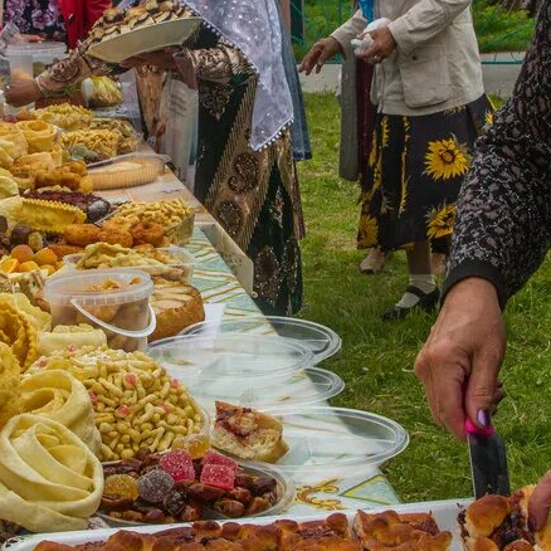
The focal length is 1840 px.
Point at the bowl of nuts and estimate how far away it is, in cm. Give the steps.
Location: (189, 488)
Opposite edges: (102, 489), (291, 487)
Apparent size = sqrt((291 - 102)**2 + (489 - 487)**2) = 189 px
Actual size ~ 19.0 cm
Distance from the camera = focal length * actual size / apparent size = 1840 * 19.0 / 189 = 185.0 cm
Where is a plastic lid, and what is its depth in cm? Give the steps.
Location: (278, 328)
Opposite edges: (181, 331), (342, 341)
Apparent size = sqrt((342 - 181)**2 + (341 - 331)**2) = 161 px
Actual size ~ 19.8 cm
Distance from the camera = focal length * actual size / apparent size = 1840 * 19.8 / 161 = 226.3 cm
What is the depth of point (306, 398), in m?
2.100
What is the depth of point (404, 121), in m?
4.404
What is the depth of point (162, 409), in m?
2.011
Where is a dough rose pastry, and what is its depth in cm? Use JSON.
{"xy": [34, 476], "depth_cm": 184.1}
